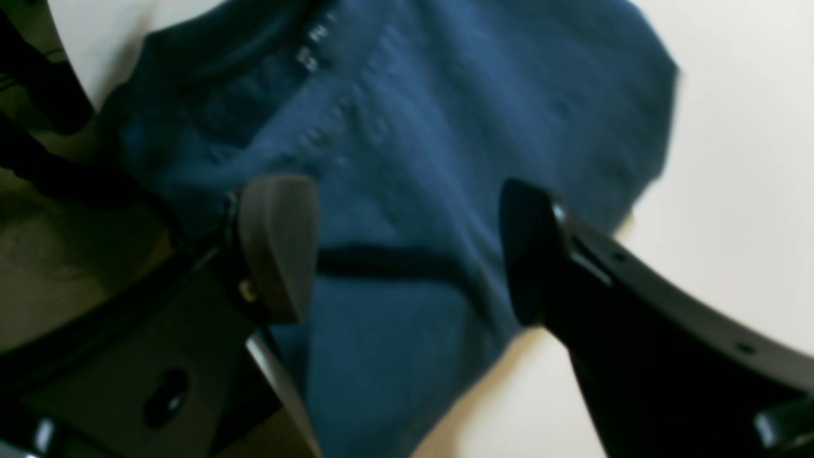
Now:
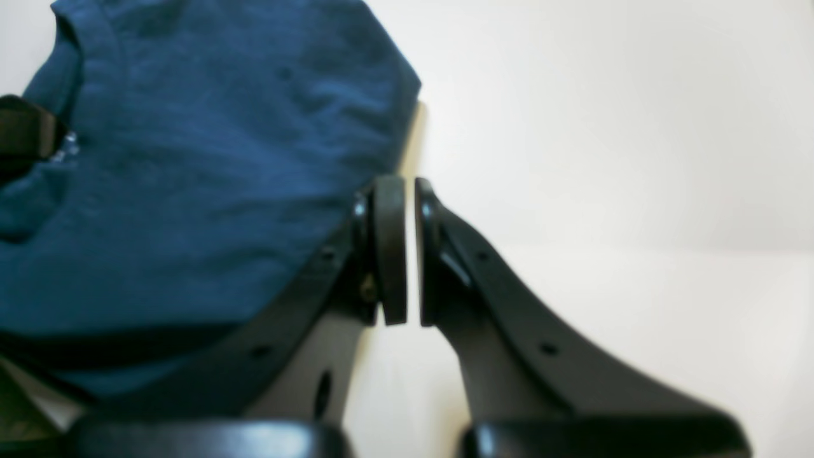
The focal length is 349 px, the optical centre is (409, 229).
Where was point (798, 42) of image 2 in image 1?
out of view
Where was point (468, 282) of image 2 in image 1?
on the gripper
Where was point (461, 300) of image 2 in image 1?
on the gripper
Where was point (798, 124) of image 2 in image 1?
out of view
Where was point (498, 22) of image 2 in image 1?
[792, 160]
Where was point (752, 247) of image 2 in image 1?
out of view
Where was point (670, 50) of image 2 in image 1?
out of view
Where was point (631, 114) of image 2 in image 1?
out of view
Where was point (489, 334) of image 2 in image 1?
on the gripper
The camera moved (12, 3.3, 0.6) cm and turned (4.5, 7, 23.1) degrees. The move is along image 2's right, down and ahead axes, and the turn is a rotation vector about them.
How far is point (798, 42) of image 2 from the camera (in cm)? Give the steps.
Same point in image 1: out of view, so can't triangulate
Estimated depth ~ 25.7 cm
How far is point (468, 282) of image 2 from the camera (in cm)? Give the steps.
Same point in image 1: it moves with the camera, so can't triangulate
Estimated depth ~ 7.9 cm
